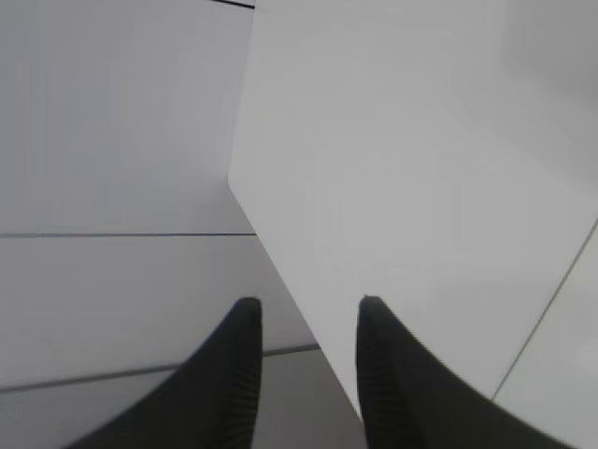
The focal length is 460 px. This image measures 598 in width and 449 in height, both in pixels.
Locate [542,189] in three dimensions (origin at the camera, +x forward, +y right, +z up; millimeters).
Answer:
(268, 140, 11)

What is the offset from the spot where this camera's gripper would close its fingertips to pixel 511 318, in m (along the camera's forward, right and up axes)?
(0.161, 0.126, -0.035)

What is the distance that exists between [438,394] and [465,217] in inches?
10.21

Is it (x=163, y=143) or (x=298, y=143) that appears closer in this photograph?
(x=298, y=143)

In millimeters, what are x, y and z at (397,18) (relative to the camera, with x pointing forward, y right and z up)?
(395, 83, 163)

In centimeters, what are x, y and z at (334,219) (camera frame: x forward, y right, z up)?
(47.0, 3.6, -1.1)

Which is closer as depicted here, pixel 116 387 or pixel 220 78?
pixel 220 78

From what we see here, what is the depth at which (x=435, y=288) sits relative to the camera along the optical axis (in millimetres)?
338

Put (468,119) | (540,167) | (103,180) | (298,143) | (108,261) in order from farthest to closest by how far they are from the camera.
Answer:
(108,261) → (103,180) → (298,143) → (468,119) → (540,167)

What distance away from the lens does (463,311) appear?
0.314m

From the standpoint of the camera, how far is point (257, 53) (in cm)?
69.6

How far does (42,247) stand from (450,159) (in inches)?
25.53

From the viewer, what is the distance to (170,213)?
2.556 ft

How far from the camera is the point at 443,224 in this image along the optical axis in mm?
336

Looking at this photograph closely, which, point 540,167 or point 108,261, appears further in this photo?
point 108,261

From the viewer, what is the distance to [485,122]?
0.306 m

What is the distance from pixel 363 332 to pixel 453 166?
9.87 inches

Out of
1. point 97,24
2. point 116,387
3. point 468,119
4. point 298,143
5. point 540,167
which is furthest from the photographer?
point 116,387

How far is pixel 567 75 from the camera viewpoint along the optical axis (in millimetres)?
257

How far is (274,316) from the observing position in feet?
3.113

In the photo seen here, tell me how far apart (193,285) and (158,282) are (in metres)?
0.064

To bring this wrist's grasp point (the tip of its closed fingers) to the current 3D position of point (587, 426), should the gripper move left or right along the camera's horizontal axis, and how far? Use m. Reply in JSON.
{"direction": "right", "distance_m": 0.145}

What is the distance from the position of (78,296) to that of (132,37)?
429mm

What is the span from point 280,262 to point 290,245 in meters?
0.034

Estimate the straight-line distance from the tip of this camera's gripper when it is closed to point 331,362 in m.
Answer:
0.360

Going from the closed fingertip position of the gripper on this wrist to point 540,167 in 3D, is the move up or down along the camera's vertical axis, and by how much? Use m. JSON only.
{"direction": "up", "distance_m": 0.056}

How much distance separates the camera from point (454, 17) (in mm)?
335
